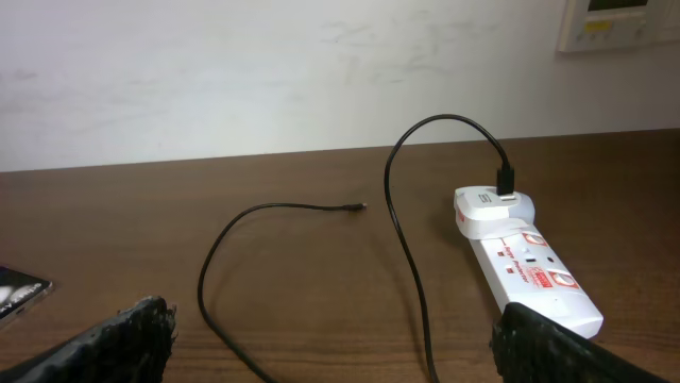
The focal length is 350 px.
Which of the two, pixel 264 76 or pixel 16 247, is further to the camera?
pixel 264 76

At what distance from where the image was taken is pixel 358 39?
53.7 centimetres

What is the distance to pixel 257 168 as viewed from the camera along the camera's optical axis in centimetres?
58.5

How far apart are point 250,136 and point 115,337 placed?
1.885 feet

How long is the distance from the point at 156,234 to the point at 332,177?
254 mm

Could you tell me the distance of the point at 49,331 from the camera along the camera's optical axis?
0.317 m

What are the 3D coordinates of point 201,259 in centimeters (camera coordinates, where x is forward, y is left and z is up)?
(39.0, 15.4, -7.8)

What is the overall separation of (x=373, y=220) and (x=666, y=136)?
0.522 metres

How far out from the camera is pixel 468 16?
1.687 feet

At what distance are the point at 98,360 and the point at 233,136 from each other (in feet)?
1.926

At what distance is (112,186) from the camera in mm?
576

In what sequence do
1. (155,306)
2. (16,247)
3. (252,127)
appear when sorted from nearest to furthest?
(155,306) < (16,247) < (252,127)

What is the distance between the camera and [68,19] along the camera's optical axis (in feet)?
1.758

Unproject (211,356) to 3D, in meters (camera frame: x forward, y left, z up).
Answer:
(0.280, 0.102, -0.136)

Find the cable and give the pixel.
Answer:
[402,239]

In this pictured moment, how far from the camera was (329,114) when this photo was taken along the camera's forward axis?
59.7 centimetres

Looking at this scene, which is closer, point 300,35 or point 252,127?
point 300,35

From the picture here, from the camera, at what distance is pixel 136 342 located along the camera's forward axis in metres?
0.080
